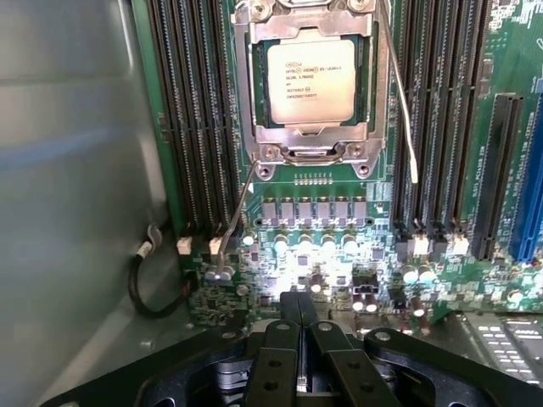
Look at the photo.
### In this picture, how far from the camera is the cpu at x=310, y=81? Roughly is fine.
It's 17 cm away.

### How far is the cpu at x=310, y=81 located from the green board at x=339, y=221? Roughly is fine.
Roughly 8 cm in a straight line.

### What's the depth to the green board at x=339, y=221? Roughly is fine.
Depth: 20 cm.

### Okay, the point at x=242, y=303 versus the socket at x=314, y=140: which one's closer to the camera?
Should be the socket at x=314, y=140.

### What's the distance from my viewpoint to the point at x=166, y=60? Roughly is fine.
17 cm, roughly.

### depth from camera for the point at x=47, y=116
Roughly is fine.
12 cm.

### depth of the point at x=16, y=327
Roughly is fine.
Maybe 11 cm.

